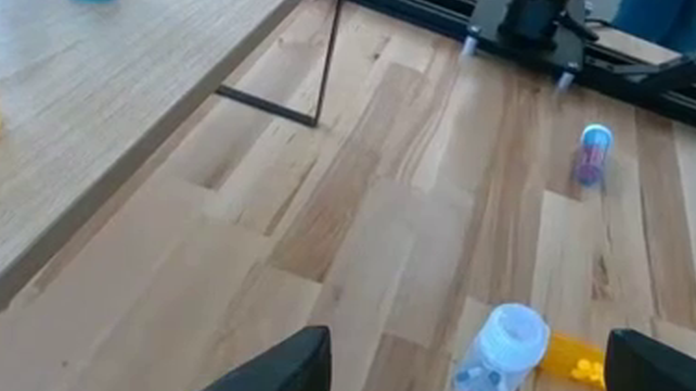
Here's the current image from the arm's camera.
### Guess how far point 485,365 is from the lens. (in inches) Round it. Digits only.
12

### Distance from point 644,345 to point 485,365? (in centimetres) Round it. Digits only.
23

